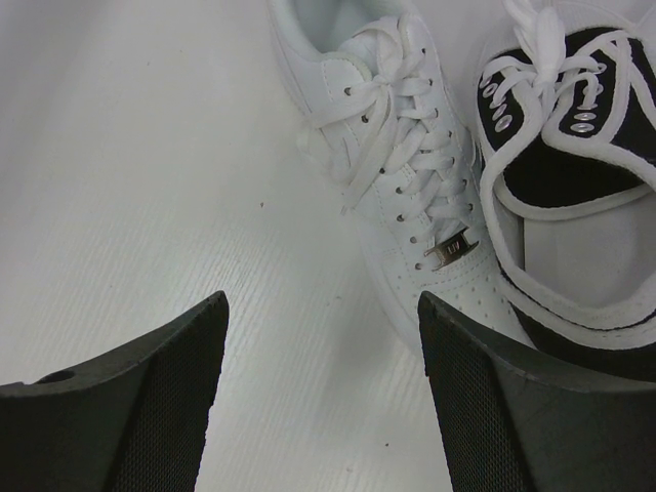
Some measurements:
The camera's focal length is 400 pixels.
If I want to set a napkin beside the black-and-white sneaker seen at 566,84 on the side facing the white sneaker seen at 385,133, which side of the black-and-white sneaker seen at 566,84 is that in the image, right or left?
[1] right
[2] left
2
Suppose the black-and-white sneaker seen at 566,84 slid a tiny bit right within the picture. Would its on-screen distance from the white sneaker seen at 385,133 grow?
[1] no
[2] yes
2
